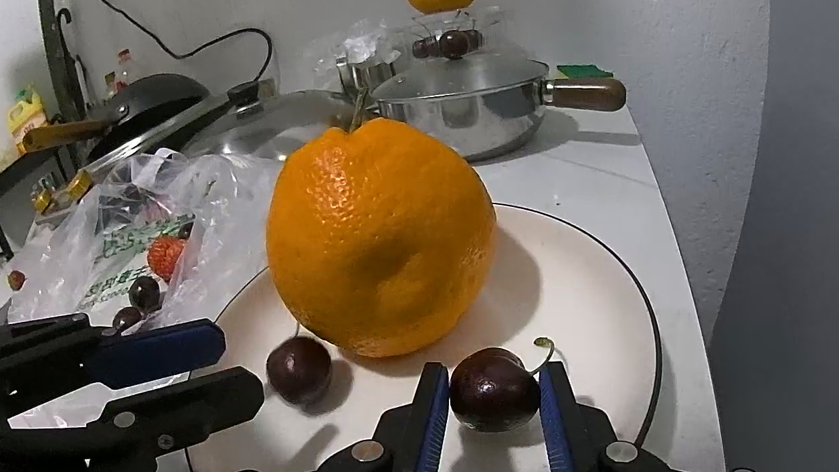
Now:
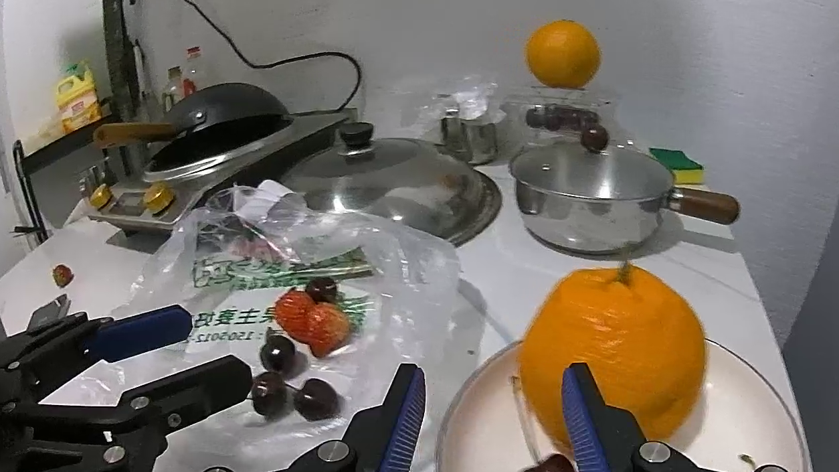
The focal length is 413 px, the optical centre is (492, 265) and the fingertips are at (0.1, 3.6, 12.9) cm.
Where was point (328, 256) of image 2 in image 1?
[198, 201]
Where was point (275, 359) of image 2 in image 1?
[139, 297]
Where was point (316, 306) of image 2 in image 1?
[173, 243]
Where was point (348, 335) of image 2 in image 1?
[188, 259]
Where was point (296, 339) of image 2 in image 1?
[160, 277]
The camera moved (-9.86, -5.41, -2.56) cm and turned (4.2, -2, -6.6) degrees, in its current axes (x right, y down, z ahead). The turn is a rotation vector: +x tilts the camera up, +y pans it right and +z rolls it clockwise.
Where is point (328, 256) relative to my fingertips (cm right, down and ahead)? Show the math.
Same point in image 1: (198, 201)
Lens distortion: too large to triangulate
Depth ~ 32.7 cm
Right of the camera ~ -13.8 cm
Down from the camera ~ -0.8 cm
From the fingertips = (right, down, depth) - fingertips = (-13.8, -0.8, 32.7) - (0.1, 3.6, 12.9) = (-13.9, -4.4, 19.8) cm
Between the fingers? no
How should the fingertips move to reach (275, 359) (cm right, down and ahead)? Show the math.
Same point in image 1: (139, 297)
Lens distortion: too large to triangulate
Depth ~ 24.4 cm
Right of the camera ~ -14.5 cm
Down from the camera ~ 6.3 cm
From the fingertips = (right, down, depth) - fingertips = (-14.5, 6.3, 24.4) - (0.1, 3.6, 12.9) = (-14.6, 2.7, 11.5) cm
Between the fingers? no
